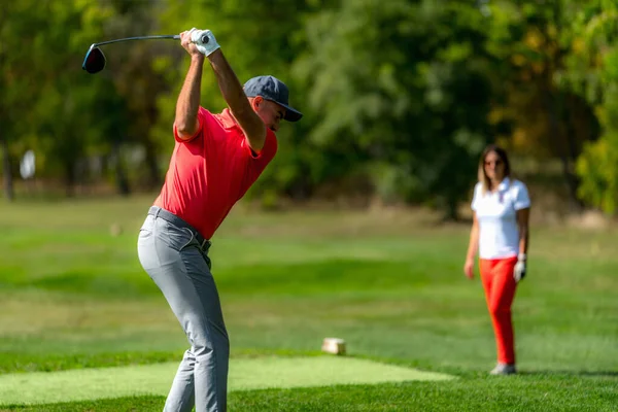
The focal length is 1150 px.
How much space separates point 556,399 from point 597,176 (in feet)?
104

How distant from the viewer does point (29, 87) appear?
237 ft

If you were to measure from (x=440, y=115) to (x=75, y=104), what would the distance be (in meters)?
37.3

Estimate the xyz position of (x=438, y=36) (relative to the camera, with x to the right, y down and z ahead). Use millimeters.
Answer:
(4480, -5872, 39750)

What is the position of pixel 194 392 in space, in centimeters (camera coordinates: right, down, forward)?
(-65, 105, 646)

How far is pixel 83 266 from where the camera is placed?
87.1ft

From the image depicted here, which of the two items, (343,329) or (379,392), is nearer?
(379,392)

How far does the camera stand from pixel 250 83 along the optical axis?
6527mm

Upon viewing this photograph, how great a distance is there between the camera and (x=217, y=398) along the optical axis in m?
6.28

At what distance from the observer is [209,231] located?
641 centimetres

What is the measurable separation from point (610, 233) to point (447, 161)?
704 cm

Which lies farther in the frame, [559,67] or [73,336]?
[559,67]

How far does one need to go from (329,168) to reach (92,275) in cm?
2446

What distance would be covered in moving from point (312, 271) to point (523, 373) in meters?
15.1

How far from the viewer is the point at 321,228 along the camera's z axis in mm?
42375

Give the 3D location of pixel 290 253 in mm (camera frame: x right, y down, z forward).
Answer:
(-465, 1235, 29578)

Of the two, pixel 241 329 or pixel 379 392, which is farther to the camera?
pixel 241 329

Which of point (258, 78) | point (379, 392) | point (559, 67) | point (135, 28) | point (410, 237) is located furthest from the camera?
point (135, 28)

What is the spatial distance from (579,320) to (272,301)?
6247 millimetres

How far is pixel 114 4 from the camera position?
76.9 meters

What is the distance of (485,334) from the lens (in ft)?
50.9

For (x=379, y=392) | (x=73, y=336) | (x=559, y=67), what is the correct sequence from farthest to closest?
1. (x=559, y=67)
2. (x=73, y=336)
3. (x=379, y=392)

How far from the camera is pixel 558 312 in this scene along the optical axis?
18.3 m
